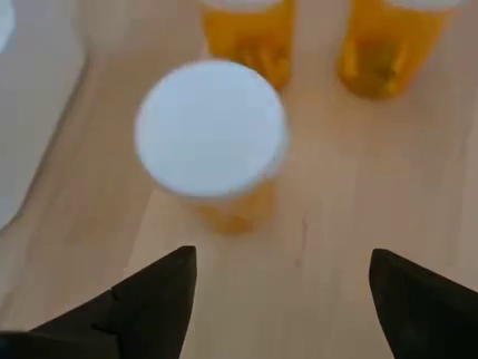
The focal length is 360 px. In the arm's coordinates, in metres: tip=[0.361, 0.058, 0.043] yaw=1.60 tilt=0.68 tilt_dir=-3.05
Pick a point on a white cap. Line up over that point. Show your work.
White cap: pixel (210, 123)
Where the gripper would land: (282, 286)
Gap right in the image ≈ -0.022 m
Gap up in the image ≈ 0.042 m
Image right, in the arm's axes = (cos(yaw), sin(yaw)) = (cos(1.60), sin(1.60)) = (-0.029, 1.000)
Image up, in the arm's axes = (-sin(yaw), cos(yaw)) = (-1.000, -0.029)
Move = gap right × image right + gap up × image up = -0.022 × (-0.029, 1.000) + 0.042 × (-1.000, -0.029) = (-0.041, -0.023) m
New position = tip + move = (0.361, 0.058) + (-0.041, -0.023) = (0.320, 0.035) m
Distance to move = √((-0.041)² + (-0.023)²) = 0.047 m
Lined up before moving (within 0.02 m)? 0.047 ≥ 0.02, so no
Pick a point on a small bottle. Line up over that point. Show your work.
Small bottle: pixel (246, 23)
Where the gripper would land: (282, 286)
Gap right in the image ≈ -0.010 m
Gap up in the image ≈ 0.088 m
Image right, in the arm's axes = (cos(yaw), sin(yaw)) = (cos(1.60), sin(1.60)) = (-0.029, 1.000)
Image up, in the arm's axes = (-sin(yaw), cos(yaw)) = (-1.000, -0.029)
Move = gap right × image right + gap up × image up = -0.010 × (-0.029, 1.000) + 0.088 × (-1.000, -0.029) = (-0.088, -0.013) m
New position = tip + move = (0.361, 0.058) + (-0.088, -0.013) = (0.273, 0.045) m
Distance to move = √((-0.088)² + (-0.013)²) = 0.089 m
Lined up before moving (within 0.02 m)? 0.089 ≥ 0.02, so no
